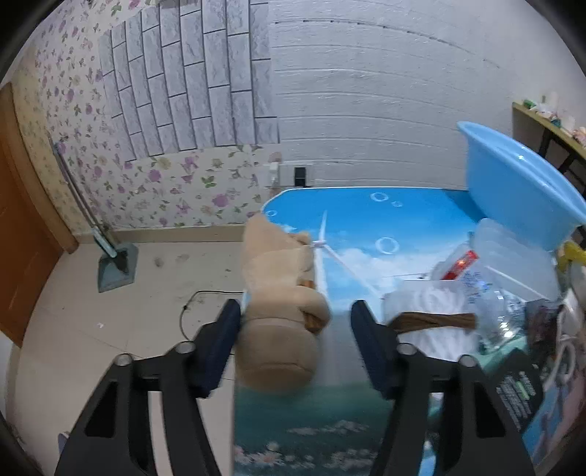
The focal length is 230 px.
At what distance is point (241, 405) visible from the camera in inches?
4.16

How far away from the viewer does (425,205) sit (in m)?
0.234

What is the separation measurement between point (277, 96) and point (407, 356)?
689mm

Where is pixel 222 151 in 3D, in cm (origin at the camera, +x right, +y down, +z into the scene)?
(-24.7, -31.9, 69.6)

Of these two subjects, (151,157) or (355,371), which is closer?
(355,371)

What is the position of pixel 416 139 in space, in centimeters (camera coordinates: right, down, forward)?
(40.6, -35.2, 60.9)

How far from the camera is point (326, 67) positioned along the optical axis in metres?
0.482

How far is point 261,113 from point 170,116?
320 millimetres

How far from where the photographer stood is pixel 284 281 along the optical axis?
0.120m

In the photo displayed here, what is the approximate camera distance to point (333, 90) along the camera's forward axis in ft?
1.750

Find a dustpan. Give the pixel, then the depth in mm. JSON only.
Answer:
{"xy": [113, 264], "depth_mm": 843}

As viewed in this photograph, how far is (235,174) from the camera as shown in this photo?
0.761m

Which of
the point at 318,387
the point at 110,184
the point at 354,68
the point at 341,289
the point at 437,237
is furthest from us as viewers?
the point at 110,184

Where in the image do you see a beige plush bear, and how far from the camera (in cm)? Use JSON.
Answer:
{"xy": [278, 311], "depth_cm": 10.4}

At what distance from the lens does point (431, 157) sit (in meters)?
0.645

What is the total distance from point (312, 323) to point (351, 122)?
2.180 feet

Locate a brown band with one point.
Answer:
[432,318]

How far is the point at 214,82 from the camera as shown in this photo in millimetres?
517

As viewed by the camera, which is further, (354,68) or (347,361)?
(354,68)

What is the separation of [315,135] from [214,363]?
0.698 metres
